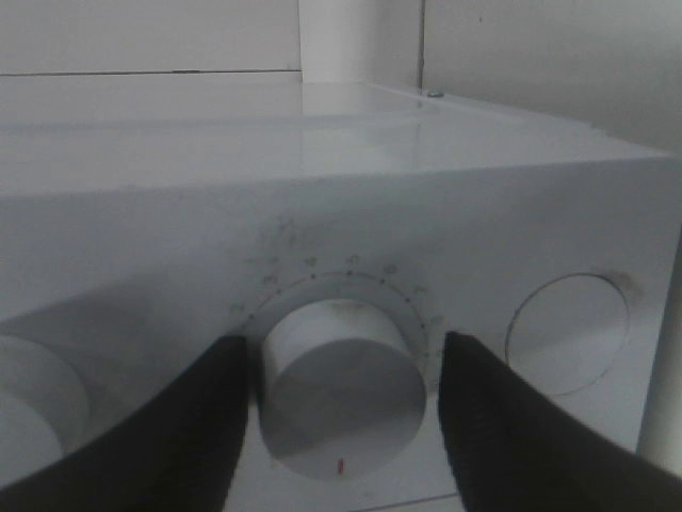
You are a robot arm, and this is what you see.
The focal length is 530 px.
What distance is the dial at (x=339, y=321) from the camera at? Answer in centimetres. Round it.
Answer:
11
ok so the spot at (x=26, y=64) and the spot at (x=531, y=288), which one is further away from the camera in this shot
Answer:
spot at (x=26, y=64)
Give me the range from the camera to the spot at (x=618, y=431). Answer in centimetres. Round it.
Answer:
15
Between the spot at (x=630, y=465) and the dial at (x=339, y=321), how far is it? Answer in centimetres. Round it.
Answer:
6
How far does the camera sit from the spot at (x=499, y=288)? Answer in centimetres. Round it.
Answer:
13
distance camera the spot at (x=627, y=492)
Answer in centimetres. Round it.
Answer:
6
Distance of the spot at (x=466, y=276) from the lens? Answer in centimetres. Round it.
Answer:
13
